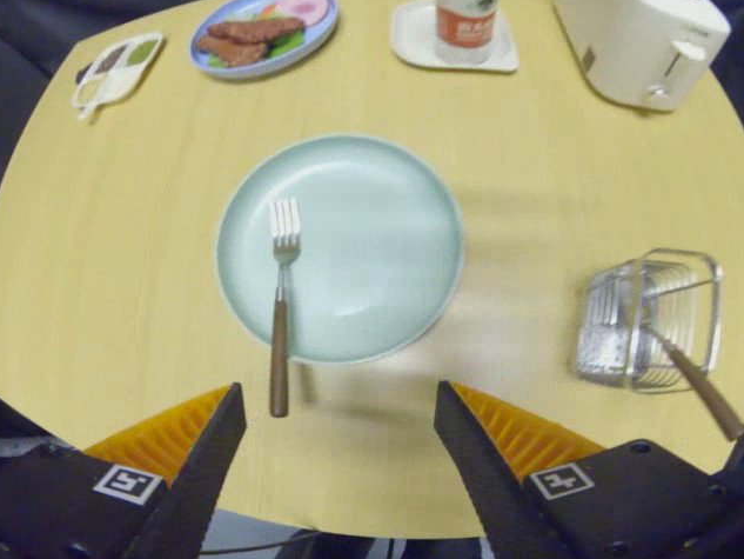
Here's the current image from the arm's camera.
| deeper object, the table seen at 109,270 vs the plate seen at 379,255 | The table |
| the plate seen at 379,255 span across | 205 millimeters |
| spatial distance the table seen at 109,270 to the plate seen at 379,255 | 291 millimeters |
